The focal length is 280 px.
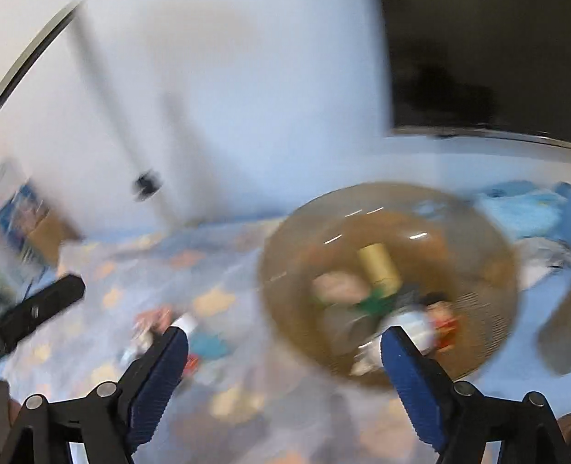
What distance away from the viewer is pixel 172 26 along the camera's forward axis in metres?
0.296

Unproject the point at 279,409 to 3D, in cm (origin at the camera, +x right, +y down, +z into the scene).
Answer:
(-0.6, 16.8, 23.2)

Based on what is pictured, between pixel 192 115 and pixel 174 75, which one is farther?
pixel 192 115

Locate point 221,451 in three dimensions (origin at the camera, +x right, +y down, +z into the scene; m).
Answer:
(-0.061, 0.206, 0.203)

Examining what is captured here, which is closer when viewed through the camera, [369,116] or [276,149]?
[369,116]

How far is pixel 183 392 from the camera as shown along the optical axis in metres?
0.259

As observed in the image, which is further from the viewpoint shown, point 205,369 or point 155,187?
point 155,187

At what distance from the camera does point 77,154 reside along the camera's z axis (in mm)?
441

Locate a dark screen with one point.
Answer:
(509, 28)

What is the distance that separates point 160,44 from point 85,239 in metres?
0.519

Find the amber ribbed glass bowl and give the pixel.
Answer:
(486, 241)

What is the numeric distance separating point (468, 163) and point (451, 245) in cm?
16.2

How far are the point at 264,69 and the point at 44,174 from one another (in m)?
0.558

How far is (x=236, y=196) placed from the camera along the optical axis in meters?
0.472

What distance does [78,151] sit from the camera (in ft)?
1.433

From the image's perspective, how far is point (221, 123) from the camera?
39.4 centimetres

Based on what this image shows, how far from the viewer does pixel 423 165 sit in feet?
1.293

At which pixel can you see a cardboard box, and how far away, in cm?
[49,237], 48.5 cm

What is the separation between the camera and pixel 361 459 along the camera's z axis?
178 mm

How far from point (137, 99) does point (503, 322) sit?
0.554 meters
